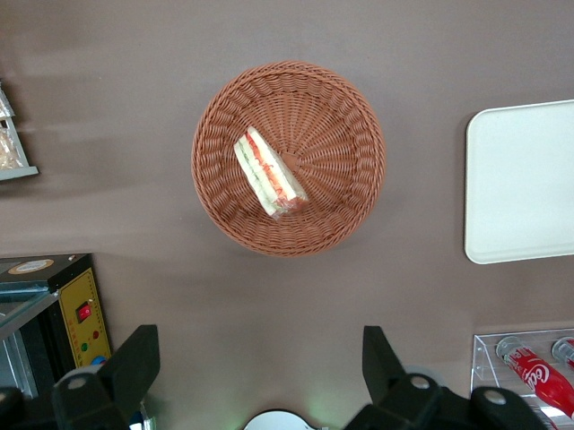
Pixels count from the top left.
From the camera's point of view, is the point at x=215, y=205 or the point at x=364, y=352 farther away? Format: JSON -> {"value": "point at x=215, y=205"}
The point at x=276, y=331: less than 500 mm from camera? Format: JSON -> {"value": false}
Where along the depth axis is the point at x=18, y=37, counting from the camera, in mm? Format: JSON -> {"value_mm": 529}
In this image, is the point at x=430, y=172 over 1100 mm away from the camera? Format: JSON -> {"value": false}
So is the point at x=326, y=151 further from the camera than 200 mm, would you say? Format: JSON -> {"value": true}
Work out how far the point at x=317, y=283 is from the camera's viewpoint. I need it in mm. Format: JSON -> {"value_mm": 632}
